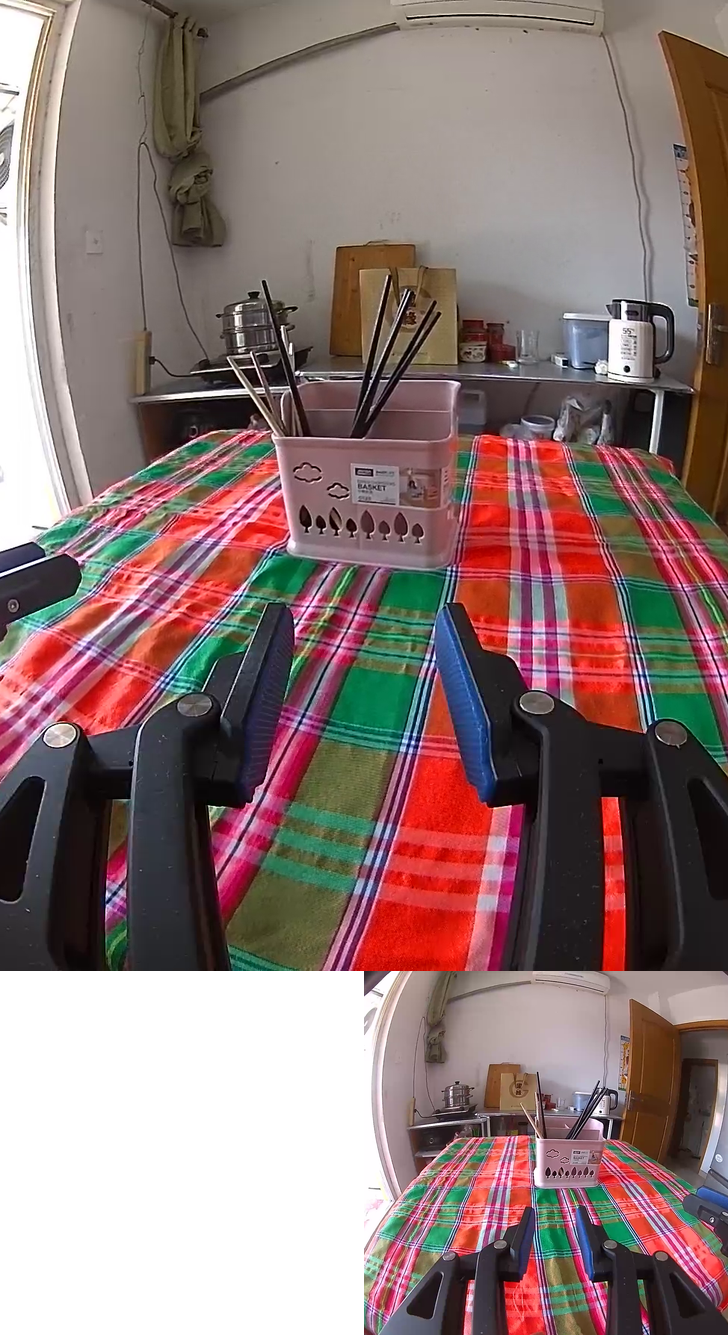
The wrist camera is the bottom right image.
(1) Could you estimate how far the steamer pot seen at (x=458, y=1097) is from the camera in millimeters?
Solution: 1264mm
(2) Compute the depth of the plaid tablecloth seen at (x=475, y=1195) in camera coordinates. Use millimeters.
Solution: 322mm
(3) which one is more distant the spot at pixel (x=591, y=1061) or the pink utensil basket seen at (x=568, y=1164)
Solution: The spot at pixel (x=591, y=1061)
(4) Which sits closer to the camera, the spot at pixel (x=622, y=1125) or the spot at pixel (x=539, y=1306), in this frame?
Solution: The spot at pixel (x=539, y=1306)
